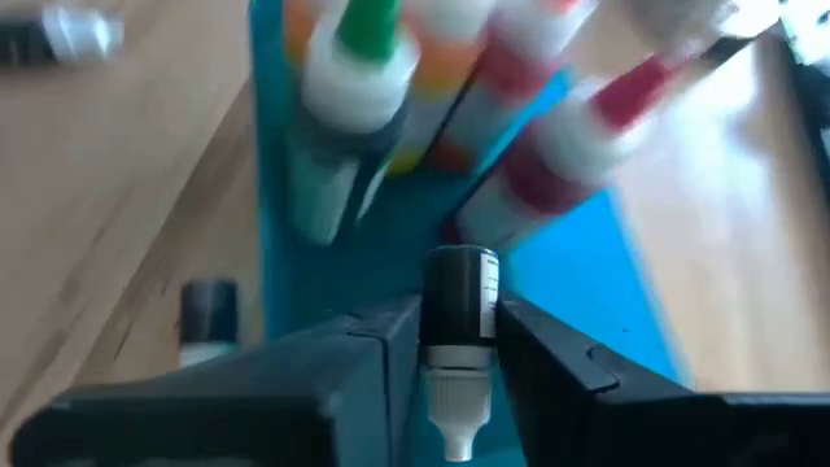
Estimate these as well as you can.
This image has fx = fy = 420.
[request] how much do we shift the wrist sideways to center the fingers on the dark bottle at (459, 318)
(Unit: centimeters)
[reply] left: 0.2 centimeters
